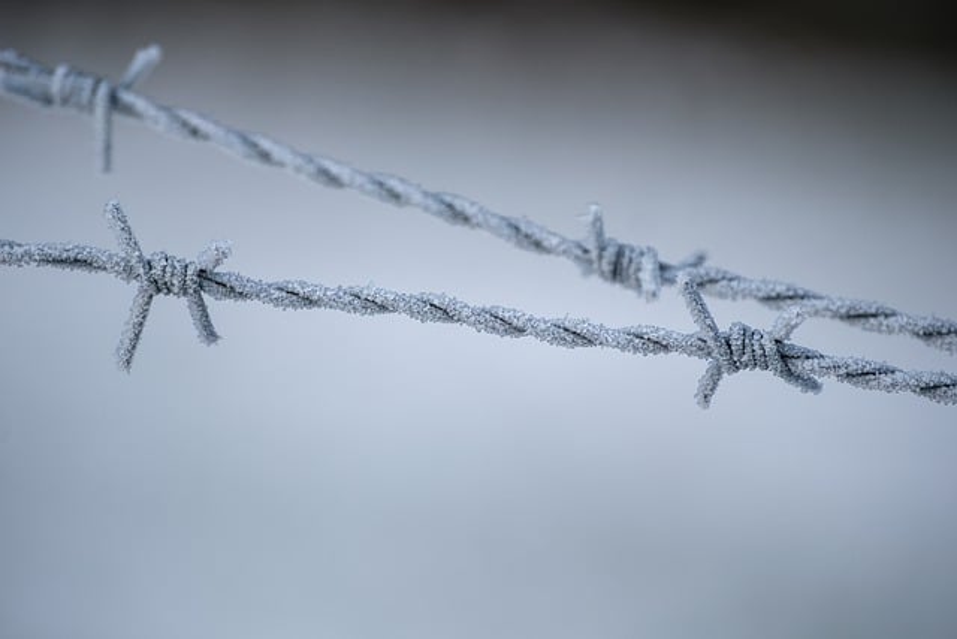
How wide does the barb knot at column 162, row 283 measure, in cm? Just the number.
2.0

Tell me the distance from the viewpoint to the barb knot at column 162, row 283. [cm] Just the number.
26.0

